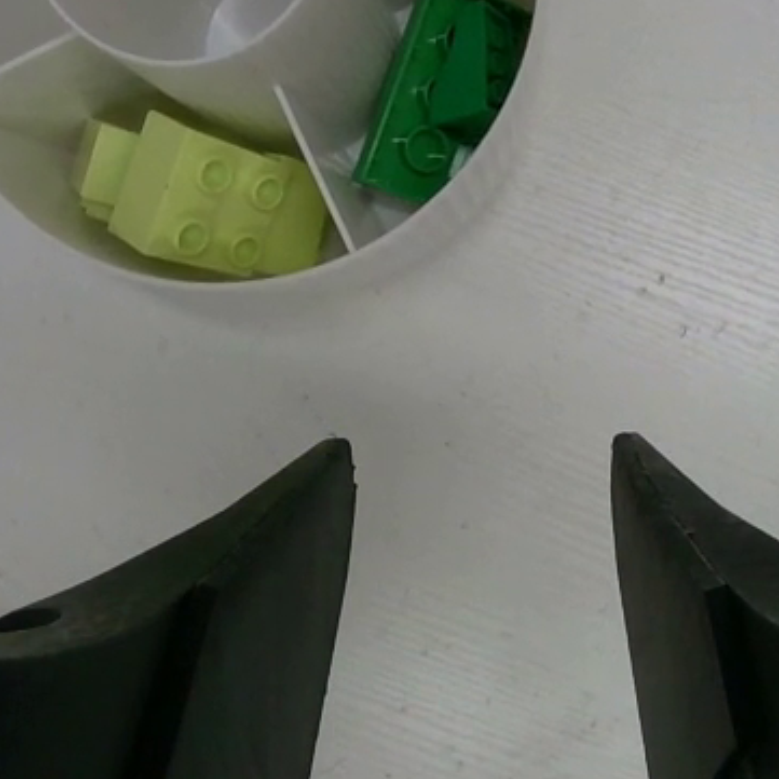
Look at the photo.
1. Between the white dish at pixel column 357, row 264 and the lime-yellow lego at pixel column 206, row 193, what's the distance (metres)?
About 0.04 metres
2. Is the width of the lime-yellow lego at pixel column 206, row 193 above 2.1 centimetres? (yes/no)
Yes
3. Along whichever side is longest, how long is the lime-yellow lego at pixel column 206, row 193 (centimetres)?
About 6 centimetres
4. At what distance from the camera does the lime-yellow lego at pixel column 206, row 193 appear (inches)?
About 8 inches
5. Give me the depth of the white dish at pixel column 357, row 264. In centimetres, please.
About 19 centimetres
